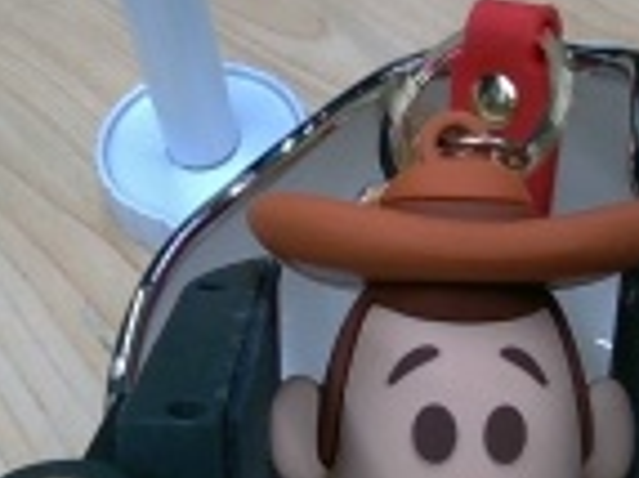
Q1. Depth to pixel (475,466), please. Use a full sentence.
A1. Pixel (475,466) lies at roughly 3.4 inches from the camera.

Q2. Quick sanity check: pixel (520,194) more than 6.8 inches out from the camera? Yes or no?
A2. no

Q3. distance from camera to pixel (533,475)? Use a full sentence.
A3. The range from the camera to pixel (533,475) is 3.4 inches.

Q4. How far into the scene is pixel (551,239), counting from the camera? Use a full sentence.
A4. The camera sees pixel (551,239) at a depth of 3.5 inches.

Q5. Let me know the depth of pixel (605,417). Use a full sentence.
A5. The camera's distance to pixel (605,417) comes out to 3.8 inches.

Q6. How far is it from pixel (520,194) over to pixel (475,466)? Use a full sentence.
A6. The direct distance between pixel (520,194) and pixel (475,466) works out to 1.1 inches.

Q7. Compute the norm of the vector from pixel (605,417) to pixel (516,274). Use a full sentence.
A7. Pixel (605,417) and pixel (516,274) are 0.8 inches apart.

